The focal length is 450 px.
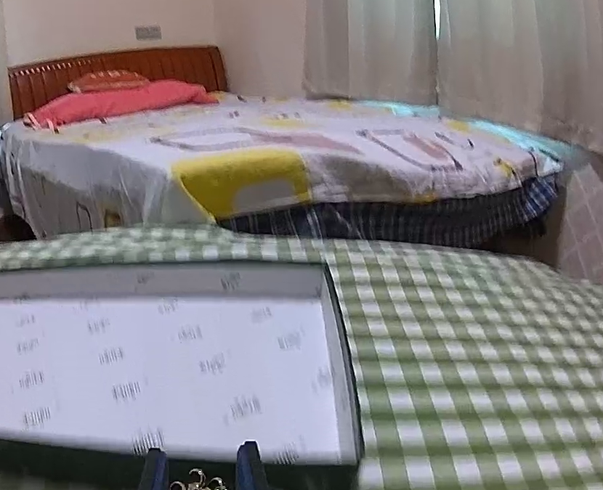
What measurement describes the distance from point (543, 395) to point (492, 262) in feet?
0.88

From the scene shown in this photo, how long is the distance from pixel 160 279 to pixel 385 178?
56.9 centimetres

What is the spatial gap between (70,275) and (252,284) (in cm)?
16.1

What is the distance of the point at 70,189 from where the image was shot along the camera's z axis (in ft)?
2.97

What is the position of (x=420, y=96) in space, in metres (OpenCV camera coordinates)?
(0.521, -0.642, 1.787)

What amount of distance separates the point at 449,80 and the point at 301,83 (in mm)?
945

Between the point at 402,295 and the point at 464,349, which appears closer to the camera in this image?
the point at 464,349

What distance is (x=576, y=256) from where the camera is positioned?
147.0 cm

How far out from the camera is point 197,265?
360 mm

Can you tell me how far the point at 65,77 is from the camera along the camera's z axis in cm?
218.2

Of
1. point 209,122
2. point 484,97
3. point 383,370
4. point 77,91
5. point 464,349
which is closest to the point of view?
point 383,370

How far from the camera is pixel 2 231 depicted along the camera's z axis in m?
1.99

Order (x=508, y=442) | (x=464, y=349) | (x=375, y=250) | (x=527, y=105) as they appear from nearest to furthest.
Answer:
1. (x=508, y=442)
2. (x=464, y=349)
3. (x=375, y=250)
4. (x=527, y=105)

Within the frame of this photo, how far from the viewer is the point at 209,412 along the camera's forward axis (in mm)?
238

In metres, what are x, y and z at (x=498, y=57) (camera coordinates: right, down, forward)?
(0.758, -0.727, 1.449)

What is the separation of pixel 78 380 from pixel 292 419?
0.471ft

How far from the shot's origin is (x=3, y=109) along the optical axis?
192.8 cm

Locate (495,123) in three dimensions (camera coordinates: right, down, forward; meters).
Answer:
(0.749, -0.493, 1.547)

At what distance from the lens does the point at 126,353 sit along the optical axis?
0.941ft

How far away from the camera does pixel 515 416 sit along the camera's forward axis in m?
0.25

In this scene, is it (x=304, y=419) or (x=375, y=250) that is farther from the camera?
(x=375, y=250)

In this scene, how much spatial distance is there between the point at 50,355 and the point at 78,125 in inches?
66.58

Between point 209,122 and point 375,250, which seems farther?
point 209,122
